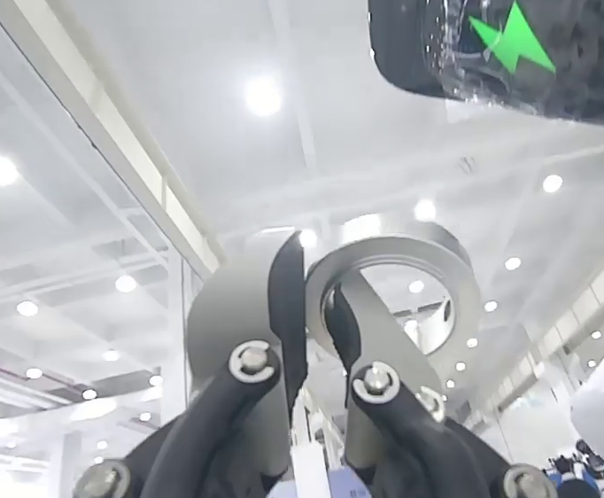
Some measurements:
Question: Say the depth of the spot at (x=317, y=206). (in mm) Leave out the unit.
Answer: 9111

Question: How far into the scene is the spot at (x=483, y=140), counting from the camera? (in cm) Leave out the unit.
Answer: 803.8

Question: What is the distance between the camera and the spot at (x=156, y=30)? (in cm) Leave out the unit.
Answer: 625.3

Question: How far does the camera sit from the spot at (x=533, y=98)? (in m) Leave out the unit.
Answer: 0.284

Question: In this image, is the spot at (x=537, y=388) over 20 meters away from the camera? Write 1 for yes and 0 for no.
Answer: 0

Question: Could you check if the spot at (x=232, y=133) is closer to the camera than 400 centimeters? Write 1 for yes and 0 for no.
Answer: 0

